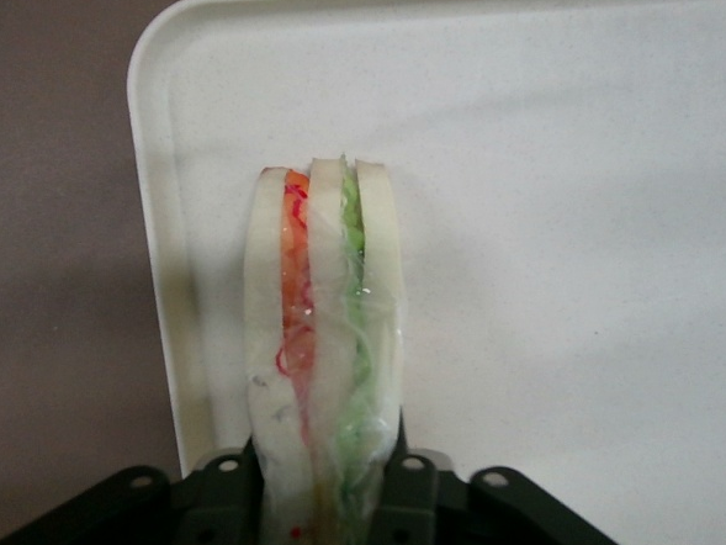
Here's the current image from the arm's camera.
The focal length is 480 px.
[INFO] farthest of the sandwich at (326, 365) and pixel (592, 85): pixel (592, 85)
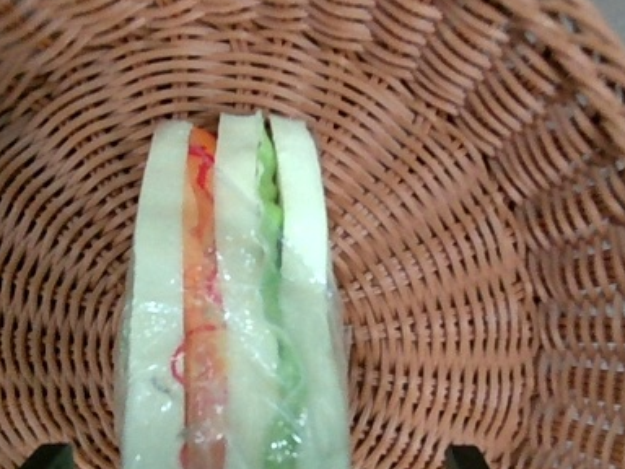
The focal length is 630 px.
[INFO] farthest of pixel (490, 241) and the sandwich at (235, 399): pixel (490, 241)
